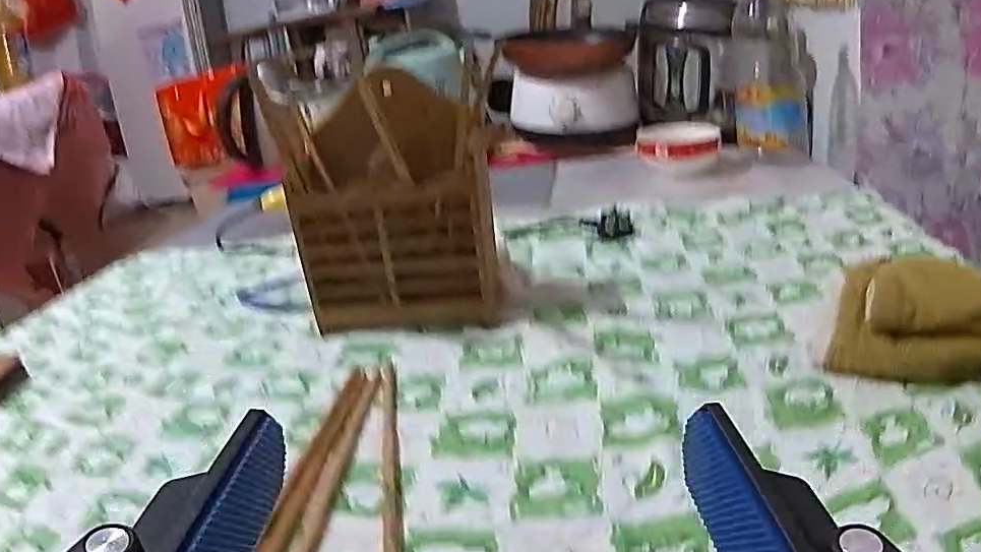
Operator: Could a parallel gripper set to 3 inches close around the wooden holder?
Robot: no
Operator: Between the wooden holder and the loose chopsticks, which is at greater depth?
Robot: the wooden holder
